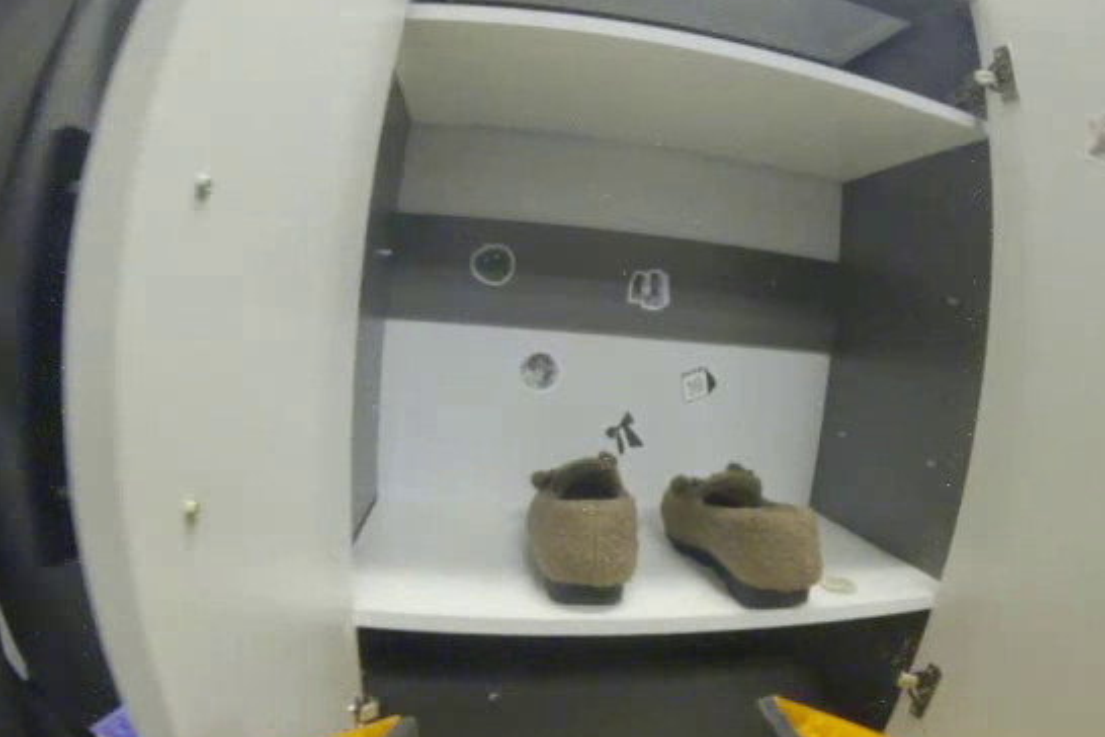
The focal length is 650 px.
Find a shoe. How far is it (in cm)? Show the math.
Location: (579, 507)
Edges: (529, 529), (636, 529)
Span in the image = 636 - 529 = 107 px
Actual span ≈ 8.0 cm
Depth = focal length * actual span / span in the image = 650 * 8.0 / 107 = 48.6 cm
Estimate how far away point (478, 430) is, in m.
0.711
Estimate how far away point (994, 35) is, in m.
0.412
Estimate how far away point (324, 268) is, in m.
0.302
